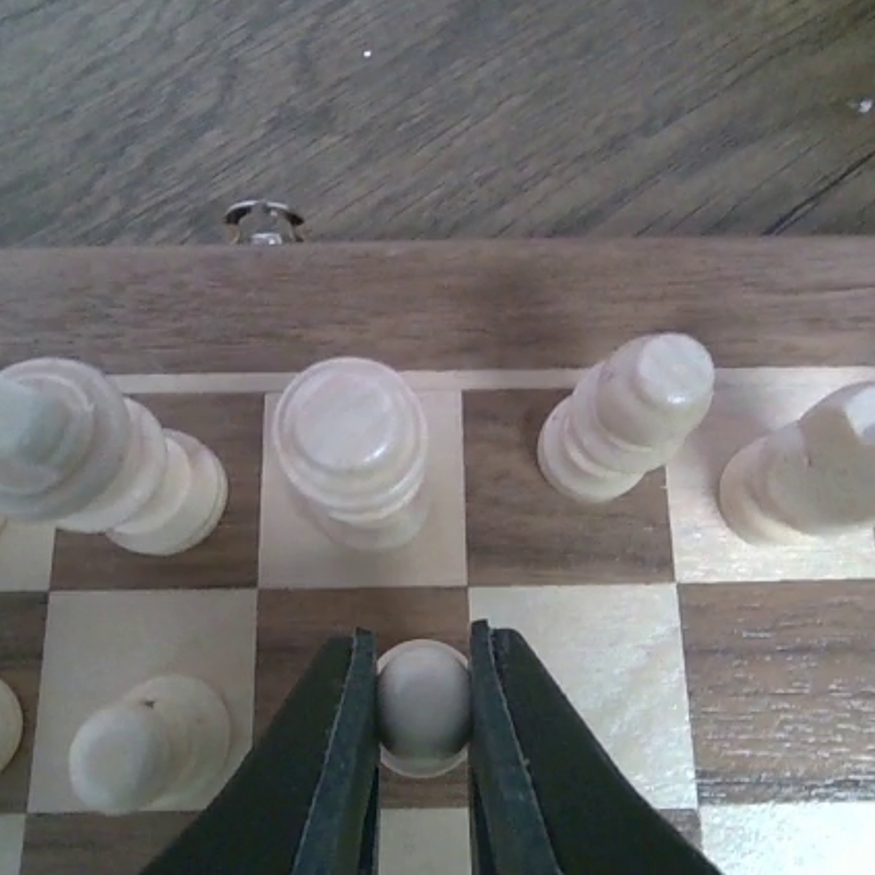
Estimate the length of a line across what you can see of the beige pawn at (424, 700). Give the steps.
Real size ≈ 1.5 cm
Edges: (424, 640), (424, 776)
Size in the image = 776 - 640 = 136 px
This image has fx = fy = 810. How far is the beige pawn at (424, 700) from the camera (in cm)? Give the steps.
Depth = focal length * real size / size in the image = 810 * 1.5 / 136 = 8.9 cm
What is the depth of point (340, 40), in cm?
17.4
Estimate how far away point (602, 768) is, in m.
0.061
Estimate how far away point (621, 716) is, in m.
0.113
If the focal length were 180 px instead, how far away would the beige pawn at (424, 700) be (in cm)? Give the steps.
Depth = focal length * real size / size in the image = 180 * 1.5 / 136 = 2.0 cm
